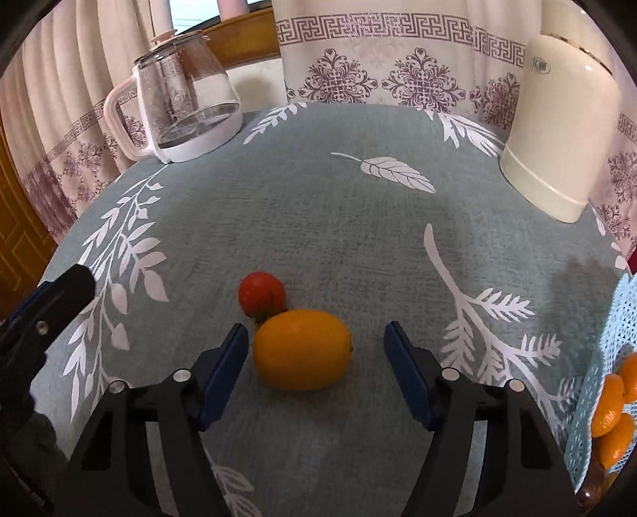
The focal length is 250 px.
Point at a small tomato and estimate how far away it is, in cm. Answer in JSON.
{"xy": [262, 291], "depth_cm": 12.5}
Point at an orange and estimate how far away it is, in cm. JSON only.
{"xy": [301, 347], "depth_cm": 9.5}
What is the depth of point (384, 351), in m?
0.11
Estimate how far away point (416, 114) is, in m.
0.28
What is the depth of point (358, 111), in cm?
30.8
